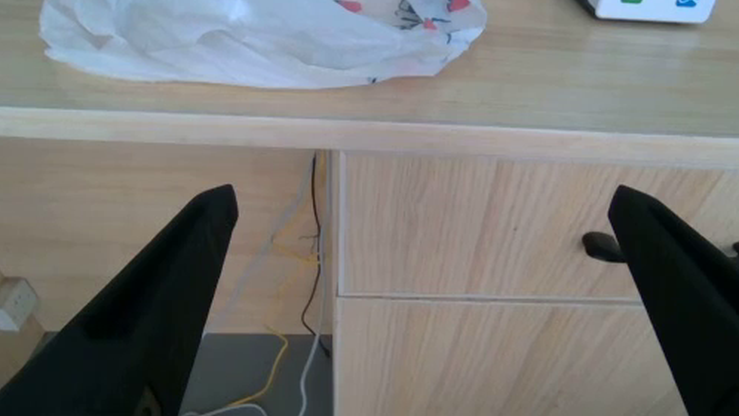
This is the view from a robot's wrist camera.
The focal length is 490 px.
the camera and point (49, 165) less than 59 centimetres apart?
nope
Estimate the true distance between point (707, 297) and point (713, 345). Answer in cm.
about 0.9 centimetres
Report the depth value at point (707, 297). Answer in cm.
about 9.0 centimetres
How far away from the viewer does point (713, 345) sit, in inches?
about 3.4 inches
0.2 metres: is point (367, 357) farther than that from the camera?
yep
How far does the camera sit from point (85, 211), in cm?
about 98.0 centimetres
